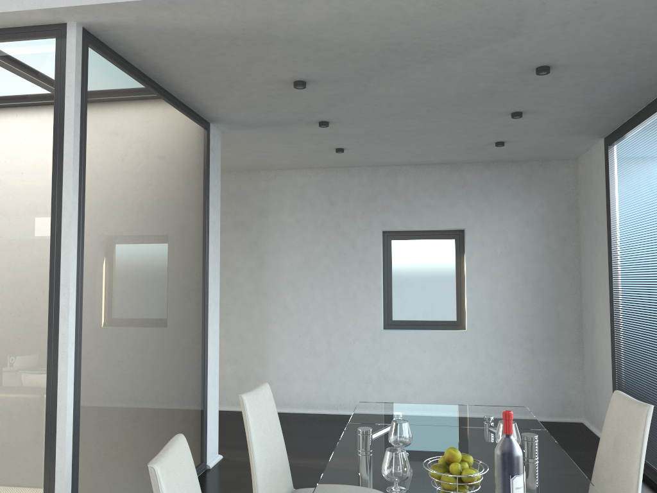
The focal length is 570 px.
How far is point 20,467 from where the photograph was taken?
2684 millimetres

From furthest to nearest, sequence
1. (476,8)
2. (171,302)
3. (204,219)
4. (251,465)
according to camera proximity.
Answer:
(204,219) > (171,302) > (476,8) > (251,465)

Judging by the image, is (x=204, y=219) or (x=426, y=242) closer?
(x=204, y=219)

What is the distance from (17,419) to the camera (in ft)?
8.86

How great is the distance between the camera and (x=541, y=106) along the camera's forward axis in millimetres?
4150

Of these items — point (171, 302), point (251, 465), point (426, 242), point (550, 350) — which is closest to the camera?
point (251, 465)

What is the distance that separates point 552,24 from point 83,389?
2936 mm

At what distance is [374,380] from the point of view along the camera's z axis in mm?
6145

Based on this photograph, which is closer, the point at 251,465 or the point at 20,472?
the point at 251,465

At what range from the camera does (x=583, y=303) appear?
577 cm

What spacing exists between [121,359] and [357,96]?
2.26 m

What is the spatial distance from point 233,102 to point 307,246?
8.46 ft

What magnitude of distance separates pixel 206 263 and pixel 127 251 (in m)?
1.22

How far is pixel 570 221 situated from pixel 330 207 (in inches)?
99.7

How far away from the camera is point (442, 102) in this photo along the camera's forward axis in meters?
4.04

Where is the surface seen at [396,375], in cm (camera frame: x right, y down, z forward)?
(73, 139, 611)

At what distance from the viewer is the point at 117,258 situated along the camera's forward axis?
10.3ft

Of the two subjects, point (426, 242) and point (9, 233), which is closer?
point (9, 233)

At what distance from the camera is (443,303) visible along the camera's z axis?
6.29 meters

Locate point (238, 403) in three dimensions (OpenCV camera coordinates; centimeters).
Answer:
(-100, 176, 637)

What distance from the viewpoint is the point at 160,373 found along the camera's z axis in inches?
143

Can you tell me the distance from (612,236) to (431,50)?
274 cm

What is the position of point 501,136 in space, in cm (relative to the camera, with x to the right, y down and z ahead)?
(152, -97, 499)
